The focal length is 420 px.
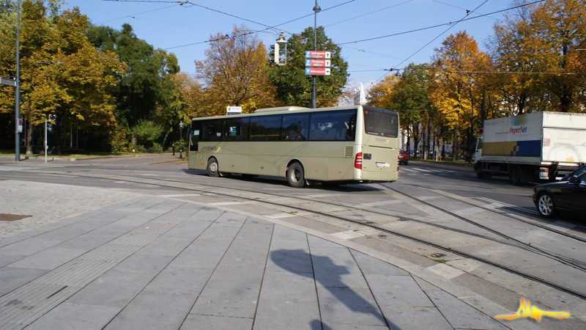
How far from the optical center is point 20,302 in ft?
12.6

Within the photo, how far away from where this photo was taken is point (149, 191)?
13602 mm

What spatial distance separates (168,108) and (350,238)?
59.2 meters

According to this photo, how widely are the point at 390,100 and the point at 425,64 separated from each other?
21.9 feet

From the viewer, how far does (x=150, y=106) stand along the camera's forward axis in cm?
5891

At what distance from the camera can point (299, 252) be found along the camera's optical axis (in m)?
6.09

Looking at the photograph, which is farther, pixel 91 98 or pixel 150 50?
pixel 150 50

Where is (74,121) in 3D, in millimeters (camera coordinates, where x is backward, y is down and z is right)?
(-41812, -4335, -21750)

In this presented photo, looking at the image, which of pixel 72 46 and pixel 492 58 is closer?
pixel 492 58

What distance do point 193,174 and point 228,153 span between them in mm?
3733

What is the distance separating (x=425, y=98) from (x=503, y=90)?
24.7 metres

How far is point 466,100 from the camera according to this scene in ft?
138

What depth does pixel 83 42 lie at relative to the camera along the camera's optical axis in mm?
38469

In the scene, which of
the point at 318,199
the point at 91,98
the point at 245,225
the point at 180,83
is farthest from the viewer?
the point at 180,83

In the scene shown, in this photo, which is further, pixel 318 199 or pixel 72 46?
pixel 72 46

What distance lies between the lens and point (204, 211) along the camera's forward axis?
373 inches

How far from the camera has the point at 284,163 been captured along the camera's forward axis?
17.3 m

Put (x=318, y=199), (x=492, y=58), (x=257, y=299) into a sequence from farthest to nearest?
(x=492, y=58)
(x=318, y=199)
(x=257, y=299)

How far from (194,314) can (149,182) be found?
13.8 m

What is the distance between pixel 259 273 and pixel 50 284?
2.22 meters

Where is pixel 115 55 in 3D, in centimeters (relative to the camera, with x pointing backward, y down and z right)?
(-4038, -1052, -1706)

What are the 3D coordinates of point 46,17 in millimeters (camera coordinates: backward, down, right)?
(-38125, -13321, -22357)

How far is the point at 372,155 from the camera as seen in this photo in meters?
14.9
